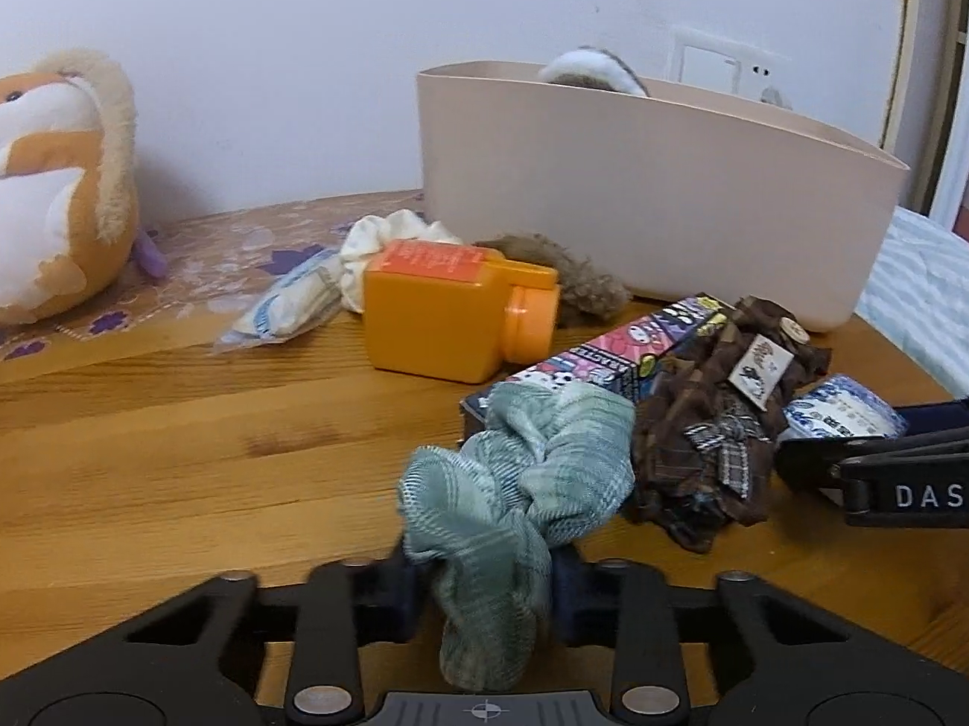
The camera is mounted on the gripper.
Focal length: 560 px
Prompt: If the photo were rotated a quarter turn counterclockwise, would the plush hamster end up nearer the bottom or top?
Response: bottom

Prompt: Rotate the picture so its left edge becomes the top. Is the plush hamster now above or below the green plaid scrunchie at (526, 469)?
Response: above

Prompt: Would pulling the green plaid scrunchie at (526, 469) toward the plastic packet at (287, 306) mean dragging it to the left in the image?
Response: yes

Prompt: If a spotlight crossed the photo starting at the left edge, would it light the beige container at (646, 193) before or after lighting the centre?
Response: after

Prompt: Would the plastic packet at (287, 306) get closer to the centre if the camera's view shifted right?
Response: no

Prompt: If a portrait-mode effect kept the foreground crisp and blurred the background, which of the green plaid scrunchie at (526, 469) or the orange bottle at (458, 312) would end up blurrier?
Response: the orange bottle

